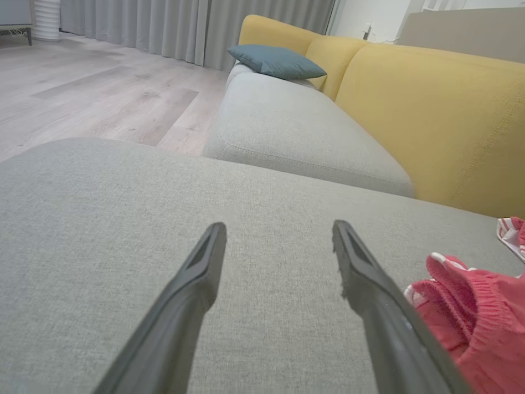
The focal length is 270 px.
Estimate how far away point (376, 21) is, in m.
1.950
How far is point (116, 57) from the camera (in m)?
2.520
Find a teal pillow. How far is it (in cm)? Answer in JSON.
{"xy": [276, 62], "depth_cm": 155.5}
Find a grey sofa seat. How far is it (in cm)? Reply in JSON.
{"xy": [62, 236], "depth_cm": 23.1}
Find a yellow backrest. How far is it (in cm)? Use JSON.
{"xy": [483, 121], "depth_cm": 61.0}
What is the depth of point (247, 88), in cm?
106.0
